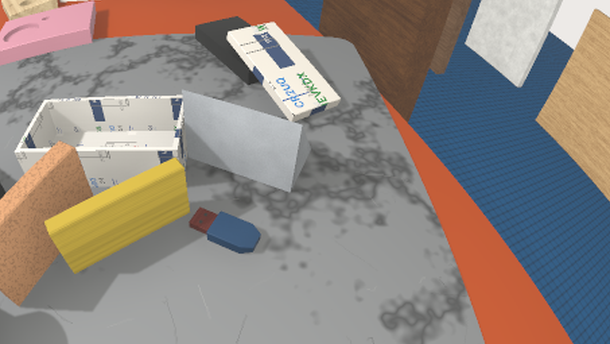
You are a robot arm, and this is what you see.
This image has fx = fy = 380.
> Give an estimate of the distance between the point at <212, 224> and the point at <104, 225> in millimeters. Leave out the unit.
56
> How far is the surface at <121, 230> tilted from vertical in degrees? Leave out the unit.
0
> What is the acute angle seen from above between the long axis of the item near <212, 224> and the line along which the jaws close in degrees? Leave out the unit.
22
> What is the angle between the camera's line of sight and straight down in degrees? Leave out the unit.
45
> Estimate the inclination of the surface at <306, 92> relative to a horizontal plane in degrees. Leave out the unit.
15
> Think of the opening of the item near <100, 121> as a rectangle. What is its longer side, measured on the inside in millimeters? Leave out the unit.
96
